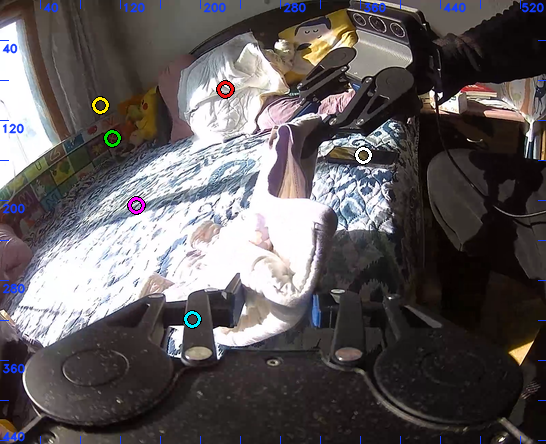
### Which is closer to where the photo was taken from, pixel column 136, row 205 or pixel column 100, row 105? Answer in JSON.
{"value": "pixel column 136, row 205"}

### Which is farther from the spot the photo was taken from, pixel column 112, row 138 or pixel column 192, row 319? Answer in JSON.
{"value": "pixel column 112, row 138"}

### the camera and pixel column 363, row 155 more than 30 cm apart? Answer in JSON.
{"value": true}

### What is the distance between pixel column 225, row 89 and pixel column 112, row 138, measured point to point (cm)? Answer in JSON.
{"value_cm": 118.5}

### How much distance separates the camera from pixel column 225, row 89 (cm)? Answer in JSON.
{"value_cm": 95.4}

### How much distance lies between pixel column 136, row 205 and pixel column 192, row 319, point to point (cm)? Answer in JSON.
{"value_cm": 79.4}

